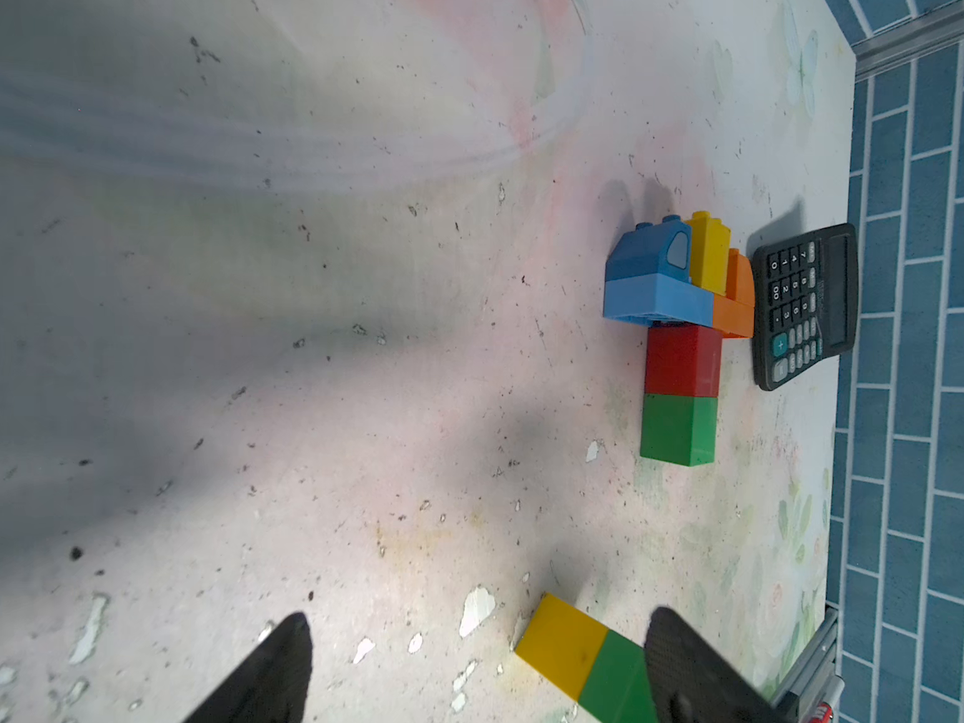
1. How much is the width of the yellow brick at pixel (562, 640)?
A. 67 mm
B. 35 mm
B
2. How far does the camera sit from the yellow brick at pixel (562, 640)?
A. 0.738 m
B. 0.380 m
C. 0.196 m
C
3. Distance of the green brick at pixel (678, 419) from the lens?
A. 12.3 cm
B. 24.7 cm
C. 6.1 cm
B
